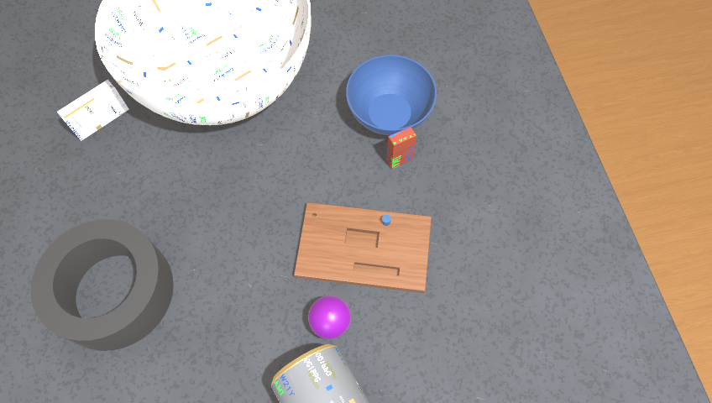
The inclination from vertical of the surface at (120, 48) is 21°.
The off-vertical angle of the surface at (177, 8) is 33°.
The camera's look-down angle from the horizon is 65°.
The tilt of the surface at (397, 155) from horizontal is 90°.
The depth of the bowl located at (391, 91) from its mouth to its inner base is 3.9 centimeters.
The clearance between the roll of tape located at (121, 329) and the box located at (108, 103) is 12.7 centimeters.
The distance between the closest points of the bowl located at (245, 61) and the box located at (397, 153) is 11.6 centimeters.
